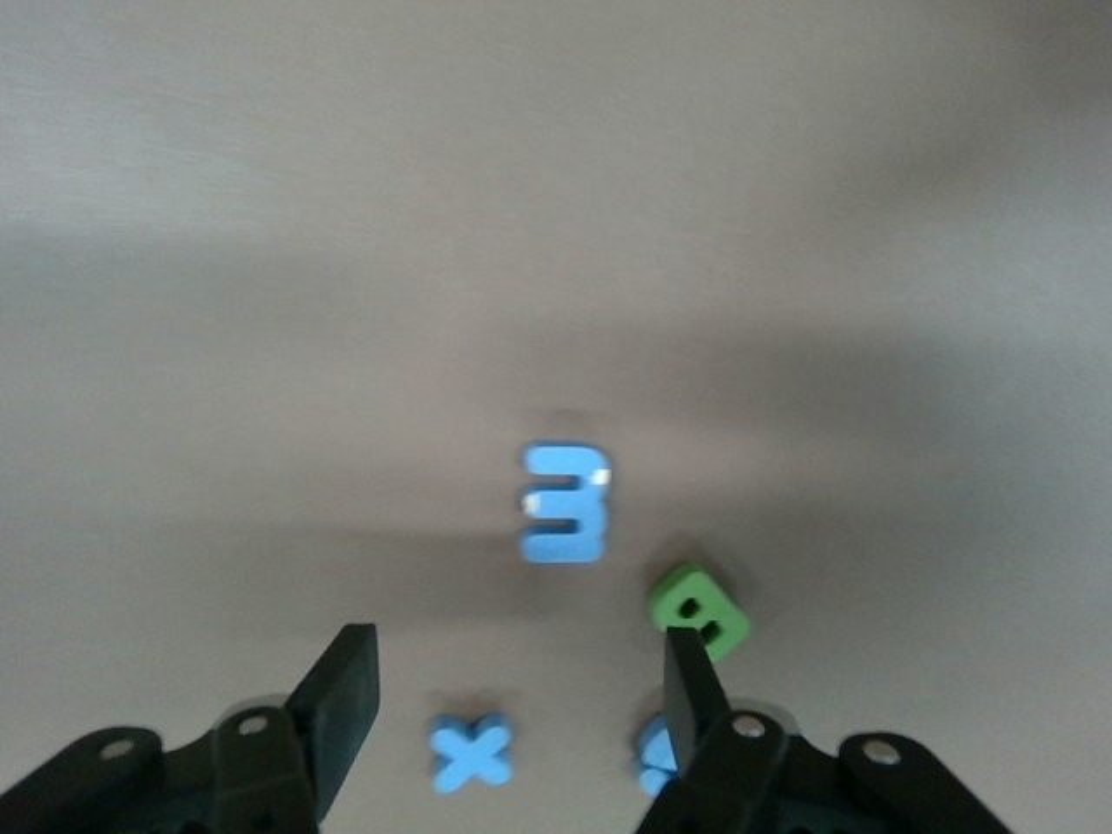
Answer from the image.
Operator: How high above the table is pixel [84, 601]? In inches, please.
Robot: 0.0
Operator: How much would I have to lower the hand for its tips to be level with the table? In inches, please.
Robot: 1.9
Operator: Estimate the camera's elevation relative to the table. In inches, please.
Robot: 7.7
